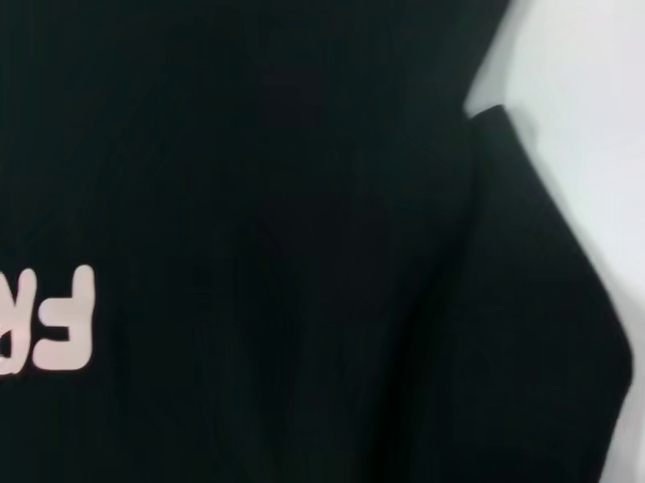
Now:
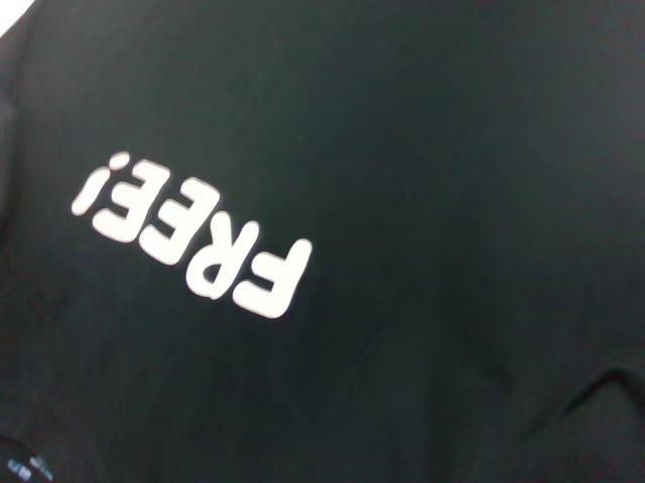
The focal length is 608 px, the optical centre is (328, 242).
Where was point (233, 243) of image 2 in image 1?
[14, 301]
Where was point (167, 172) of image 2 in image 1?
out of view
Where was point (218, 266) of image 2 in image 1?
[8, 334]
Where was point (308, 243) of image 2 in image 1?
[89, 268]
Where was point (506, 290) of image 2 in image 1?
[299, 222]
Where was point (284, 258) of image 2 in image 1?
[70, 295]
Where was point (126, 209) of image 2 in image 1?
out of view
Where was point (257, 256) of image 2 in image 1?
[42, 305]
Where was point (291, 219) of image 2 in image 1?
[64, 247]
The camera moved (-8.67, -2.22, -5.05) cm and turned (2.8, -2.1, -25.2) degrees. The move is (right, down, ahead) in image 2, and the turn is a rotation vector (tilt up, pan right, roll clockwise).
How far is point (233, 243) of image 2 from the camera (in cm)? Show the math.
Match in image 1: (14, 301)
Lens distortion: small
Without the rotation = (14, 301) rotated by (-2.8, 2.1, 25.2) degrees = (39, 196)
Shift in x = 39 - 233 = -194 px
Pixels from centre = 39 - 328 = -289 px
Depth = (focal length · move right - pixels from centre · move ahead) / shift = (608 · (-8.67) - (-289) · (-5.05)) / (-194) = (-5271.36 - 1459.45) / (-194) = -6730.81 / (-194) = 34.7 cm
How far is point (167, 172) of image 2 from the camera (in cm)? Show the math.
Match in image 1: out of view, so can't triangulate
Depth ≈ 39.7 cm
